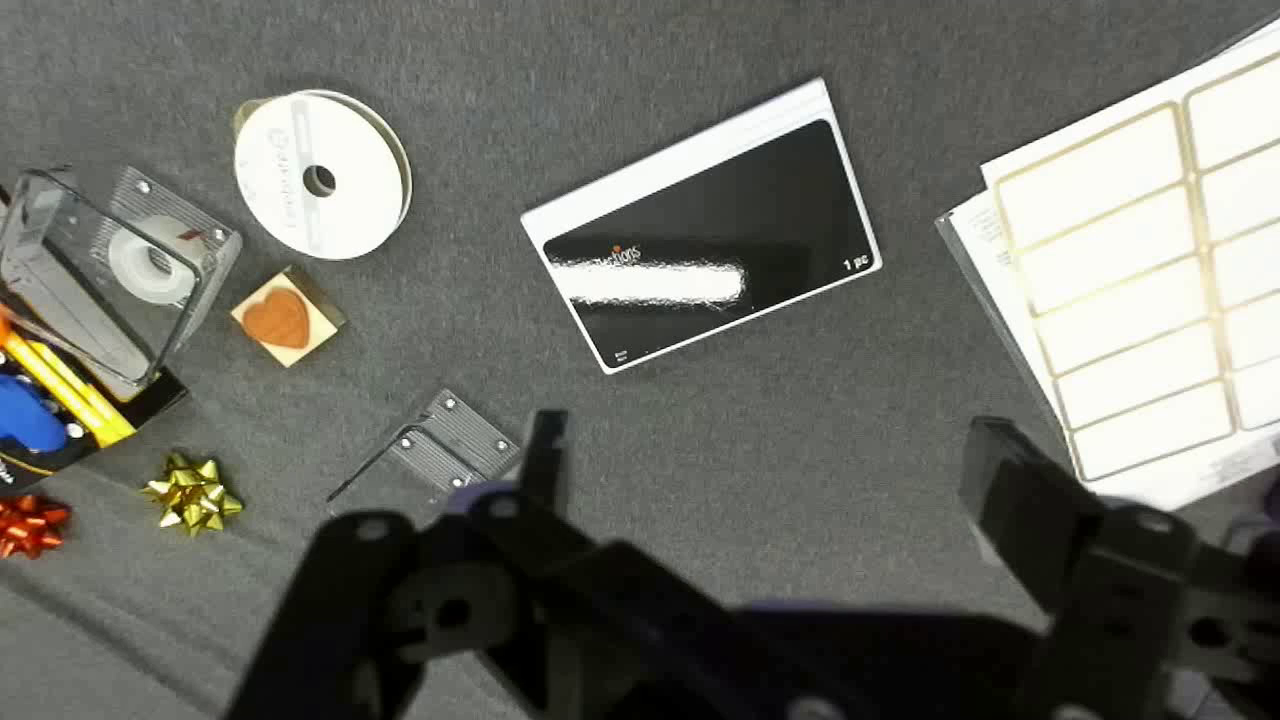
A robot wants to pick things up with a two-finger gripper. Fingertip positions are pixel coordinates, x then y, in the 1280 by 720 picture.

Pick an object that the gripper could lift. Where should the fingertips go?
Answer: [[151, 462], [243, 519]]

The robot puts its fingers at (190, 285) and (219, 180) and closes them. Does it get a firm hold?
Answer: No

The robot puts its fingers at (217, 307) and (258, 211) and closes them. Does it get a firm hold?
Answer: No

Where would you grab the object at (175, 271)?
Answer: [[161, 313], [211, 216]]

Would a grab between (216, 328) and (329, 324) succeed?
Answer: No

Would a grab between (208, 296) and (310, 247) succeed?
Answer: No

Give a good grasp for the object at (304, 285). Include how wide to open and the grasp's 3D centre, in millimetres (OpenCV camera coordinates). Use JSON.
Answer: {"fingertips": [[242, 267], [334, 359]], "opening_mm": 84, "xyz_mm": [-241, -34, 504]}

